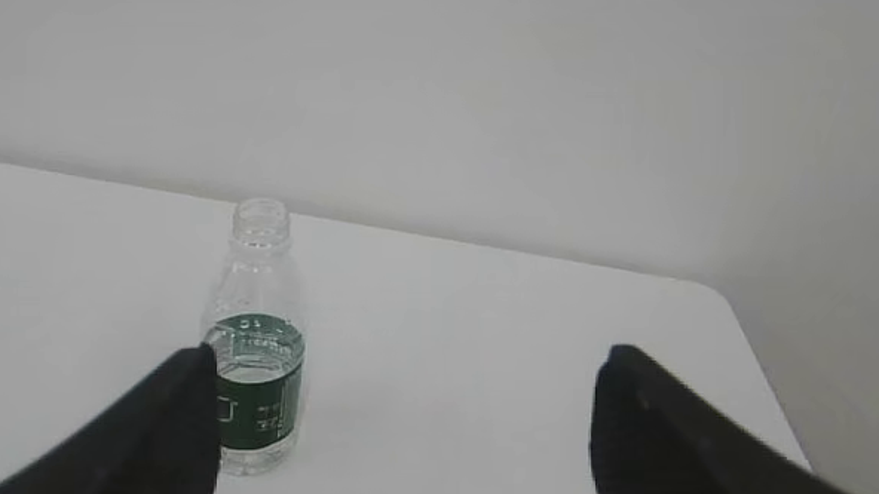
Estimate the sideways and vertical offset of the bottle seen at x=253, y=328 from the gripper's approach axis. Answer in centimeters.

left: 7.7, down: 14.3

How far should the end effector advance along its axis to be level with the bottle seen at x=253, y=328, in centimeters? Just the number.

23.7

